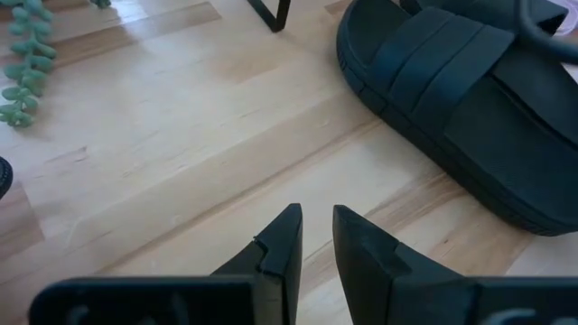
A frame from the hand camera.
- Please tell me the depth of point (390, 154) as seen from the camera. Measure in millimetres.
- Approximately 219 mm.
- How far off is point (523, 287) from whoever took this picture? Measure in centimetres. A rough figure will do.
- Approximately 3 cm.
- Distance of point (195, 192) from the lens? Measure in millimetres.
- Approximately 182 mm.
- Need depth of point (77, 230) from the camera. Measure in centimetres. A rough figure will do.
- Approximately 16 cm.
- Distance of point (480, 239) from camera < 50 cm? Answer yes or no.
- Yes.
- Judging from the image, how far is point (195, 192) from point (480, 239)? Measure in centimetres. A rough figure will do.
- Approximately 20 cm.
